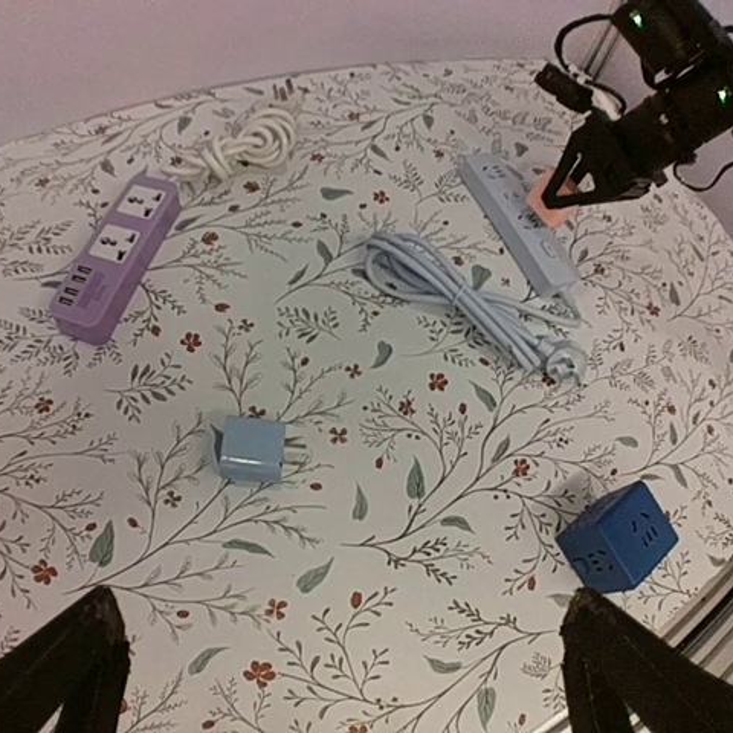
(1) The purple power strip to the right of fingertips? (Y/N)
Solution: N.
(2) In the picture, is the dark-blue cube socket further left or further right than the purple power strip?
Solution: Right.
(3) To land on the purple power strip, should the dark-blue cube socket move up or down on screen?
Solution: Up.
